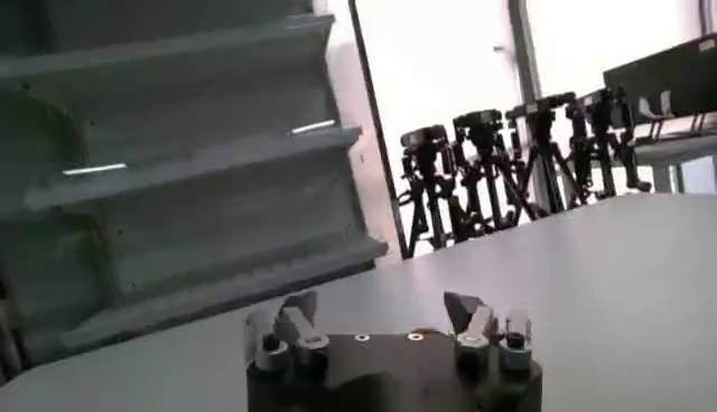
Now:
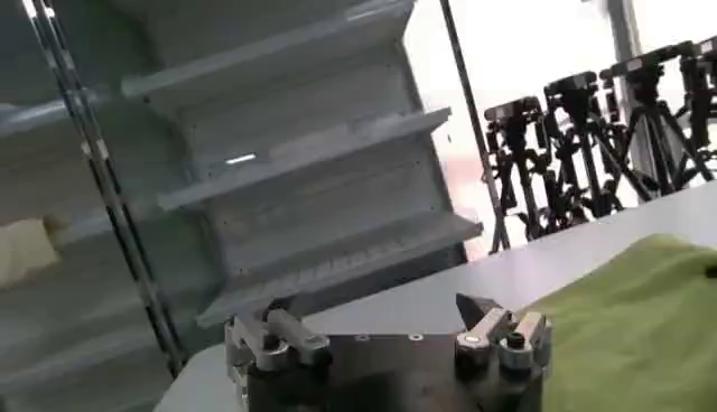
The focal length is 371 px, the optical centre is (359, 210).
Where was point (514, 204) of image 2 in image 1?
[426, 229]
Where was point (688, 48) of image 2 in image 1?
[571, 99]
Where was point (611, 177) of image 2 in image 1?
[512, 208]
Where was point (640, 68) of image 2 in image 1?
[536, 112]
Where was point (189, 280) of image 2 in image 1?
[61, 292]
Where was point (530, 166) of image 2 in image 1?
[438, 191]
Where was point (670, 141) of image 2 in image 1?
[560, 179]
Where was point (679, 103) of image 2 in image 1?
[568, 147]
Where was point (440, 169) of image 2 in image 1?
[355, 188]
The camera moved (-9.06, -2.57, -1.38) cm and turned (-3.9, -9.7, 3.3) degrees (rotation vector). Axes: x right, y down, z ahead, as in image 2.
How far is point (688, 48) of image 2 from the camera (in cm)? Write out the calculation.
In image 1: (571, 99)
Lens distortion: small
Corrected for the turn = (571, 99) rotated by (3.9, 9.7, -3.3) degrees = (663, 39)
Parallax in x = 663 − 688 = -25 px
Pixels from centre = 663 − 359 = 304 px
Depth = (focal length × move right − pixels from centre × move ahead) ÷ parallax = (371 × (-9.06) − 304 × (-1.38)) ÷ (-25) = (-3361.26 − (-419.52)) ÷ (-25) = -2941.74 ÷ (-25) = 117.7 cm
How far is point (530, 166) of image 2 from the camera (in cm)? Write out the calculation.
In image 1: (438, 191)
Lens distortion: small
Corrected for the turn = (438, 191) rotated by (3.9, 9.7, -3.3) degrees = (505, 157)
Parallax in x = 505 − 530 = -25 px
Pixels from centre = 505 − 359 = 146 px
Depth = (focal length × move right − pixels from centre × move ahead) ÷ parallax = (371 × (-9.06) − 146 × (-1.38)) ÷ (-25) = (-3361.26 − (-201.48)) ÷ (-25) = -3159.78 ÷ (-25) = 126.4 cm
